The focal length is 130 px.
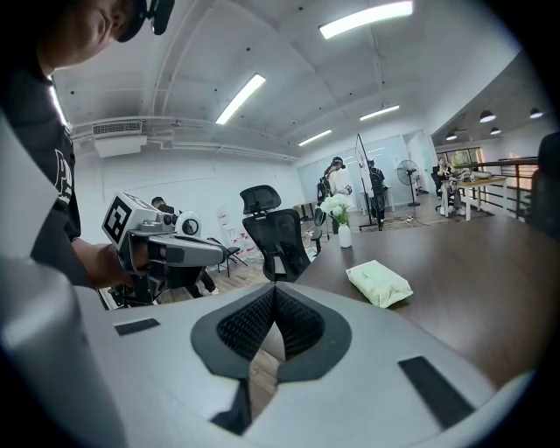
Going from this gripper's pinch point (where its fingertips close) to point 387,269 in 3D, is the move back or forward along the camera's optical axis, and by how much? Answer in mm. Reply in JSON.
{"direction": "forward", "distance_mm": 199}

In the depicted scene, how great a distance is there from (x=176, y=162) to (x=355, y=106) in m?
5.51

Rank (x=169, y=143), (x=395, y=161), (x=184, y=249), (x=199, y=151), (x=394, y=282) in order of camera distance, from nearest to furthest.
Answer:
(x=184, y=249), (x=394, y=282), (x=169, y=143), (x=199, y=151), (x=395, y=161)

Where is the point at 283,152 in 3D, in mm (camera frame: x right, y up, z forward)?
(210, 2684, 4918)

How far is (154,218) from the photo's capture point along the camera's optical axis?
0.17 m

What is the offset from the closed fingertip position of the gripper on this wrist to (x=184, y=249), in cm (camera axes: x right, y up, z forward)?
(-10.9, 1.6, 3.5)

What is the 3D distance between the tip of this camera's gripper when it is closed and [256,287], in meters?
0.01

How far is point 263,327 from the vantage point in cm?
8.4

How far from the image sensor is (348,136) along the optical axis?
4.11 metres

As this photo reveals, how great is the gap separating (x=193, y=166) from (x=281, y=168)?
10.840 ft

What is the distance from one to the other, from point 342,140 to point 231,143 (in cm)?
399.1

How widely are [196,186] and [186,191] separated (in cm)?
26.4

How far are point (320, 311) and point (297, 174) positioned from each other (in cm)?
614.6

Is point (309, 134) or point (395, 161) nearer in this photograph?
point (395, 161)

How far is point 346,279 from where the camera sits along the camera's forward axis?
16.41 inches

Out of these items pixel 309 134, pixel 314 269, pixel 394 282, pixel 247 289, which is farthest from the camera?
pixel 309 134

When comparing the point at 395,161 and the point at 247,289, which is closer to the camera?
the point at 247,289

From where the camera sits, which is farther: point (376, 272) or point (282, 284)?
point (376, 272)

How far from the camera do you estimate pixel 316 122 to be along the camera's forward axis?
4.05 metres

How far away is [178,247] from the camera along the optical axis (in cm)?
13.8

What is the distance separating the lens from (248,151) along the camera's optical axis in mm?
3715

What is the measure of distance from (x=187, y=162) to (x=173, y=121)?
1314 millimetres

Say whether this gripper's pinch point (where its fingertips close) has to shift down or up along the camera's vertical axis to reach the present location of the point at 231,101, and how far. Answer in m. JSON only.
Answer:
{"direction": "up", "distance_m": 1.941}

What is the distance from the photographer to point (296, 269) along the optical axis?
3.591 ft

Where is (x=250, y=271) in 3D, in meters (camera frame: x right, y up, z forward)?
(-0.500, -0.955, 2.317)

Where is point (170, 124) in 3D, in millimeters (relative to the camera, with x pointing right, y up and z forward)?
(-1892, 1679, 1622)

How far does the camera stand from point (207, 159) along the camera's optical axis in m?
3.15
